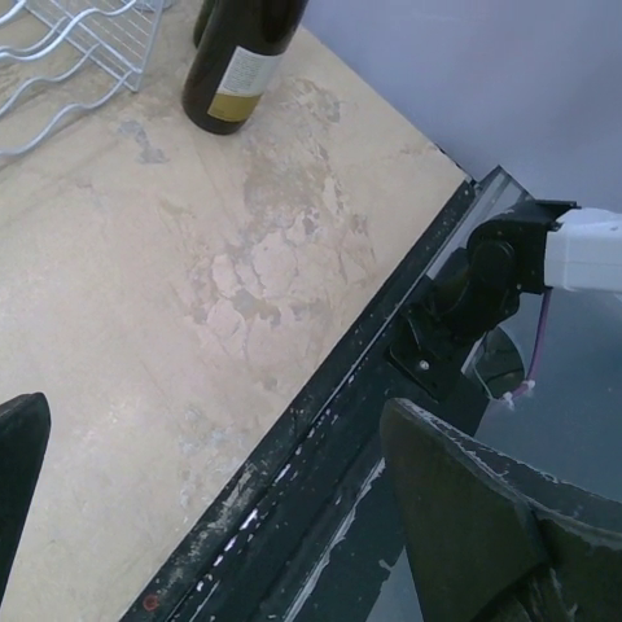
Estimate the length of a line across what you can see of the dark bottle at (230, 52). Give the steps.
Physical size ≈ 7.1 cm
Edge pixels: (203, 38), (272, 73)
Apparent size = √((272 − 203)² + (73 − 38)²) = 77 px
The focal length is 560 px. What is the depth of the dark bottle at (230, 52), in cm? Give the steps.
Depth = focal length × physical size / apparent size = 560 × 7.1 / 77 = 51.6 cm
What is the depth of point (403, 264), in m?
0.599
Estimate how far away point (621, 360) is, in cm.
65.9
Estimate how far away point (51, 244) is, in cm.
44.4
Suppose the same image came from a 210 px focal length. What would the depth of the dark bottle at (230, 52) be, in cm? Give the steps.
Depth = focal length × physical size / apparent size = 210 × 7.1 / 77 = 19.4 cm
